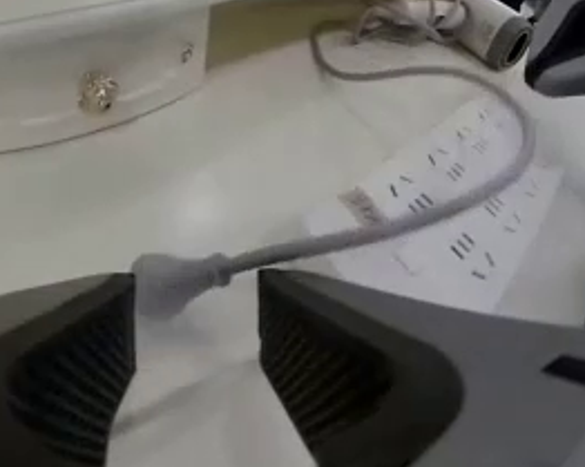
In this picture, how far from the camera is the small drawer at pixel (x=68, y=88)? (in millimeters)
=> approximately 132 millimetres
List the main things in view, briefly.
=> Gripper jaws, plug, cord, power strip, drawer with knob, pale tube-shaped item
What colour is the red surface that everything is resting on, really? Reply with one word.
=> White
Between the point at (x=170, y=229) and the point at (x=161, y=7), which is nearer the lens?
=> the point at (x=161, y=7)
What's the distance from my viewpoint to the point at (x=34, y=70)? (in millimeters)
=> approximately 111 millimetres
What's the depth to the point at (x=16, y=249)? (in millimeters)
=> approximately 135 millimetres
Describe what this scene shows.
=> A gripper with two dark, ridged jaws is open near a grey plug on a white surface. The plug's cord curves across a white power strip with many slots and back toward a pale, tube-shaped item. A white drawer front with an ornate knob is at the upper left.
